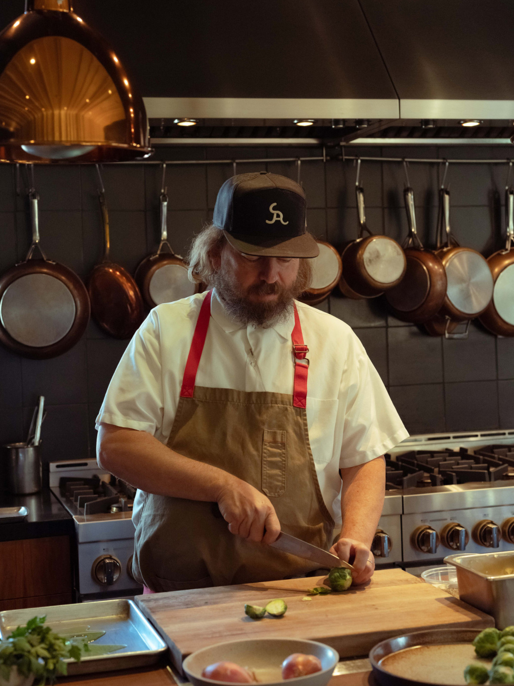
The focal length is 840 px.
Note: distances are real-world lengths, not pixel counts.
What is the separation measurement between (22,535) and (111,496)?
0.29 metres

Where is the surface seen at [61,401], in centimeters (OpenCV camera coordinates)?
(-68, 20, 293)

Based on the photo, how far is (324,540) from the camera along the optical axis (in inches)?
68.0

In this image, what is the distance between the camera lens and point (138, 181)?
119 inches

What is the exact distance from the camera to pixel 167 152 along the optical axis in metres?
3.05

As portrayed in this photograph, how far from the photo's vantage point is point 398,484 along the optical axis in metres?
2.71

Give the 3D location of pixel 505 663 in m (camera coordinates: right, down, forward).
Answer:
(0.32, 0.41, 1.07)

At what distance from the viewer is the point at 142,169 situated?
3.01 metres

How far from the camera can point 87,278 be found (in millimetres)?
2920

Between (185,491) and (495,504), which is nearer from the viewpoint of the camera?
(185,491)

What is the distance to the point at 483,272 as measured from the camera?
315 cm

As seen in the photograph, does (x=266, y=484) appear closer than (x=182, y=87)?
Yes

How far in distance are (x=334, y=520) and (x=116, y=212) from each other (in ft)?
5.30

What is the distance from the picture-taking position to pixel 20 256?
9.47 ft

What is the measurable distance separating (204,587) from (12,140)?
2.91 ft

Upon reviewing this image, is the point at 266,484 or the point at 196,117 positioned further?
the point at 196,117

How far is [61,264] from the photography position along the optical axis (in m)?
2.87

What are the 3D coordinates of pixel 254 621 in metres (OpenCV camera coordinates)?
(0.00, 0.44, 1.33)

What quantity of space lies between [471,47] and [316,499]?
1.65 metres

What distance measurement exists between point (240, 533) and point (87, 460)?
1.51m

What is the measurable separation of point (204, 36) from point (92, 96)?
138 centimetres
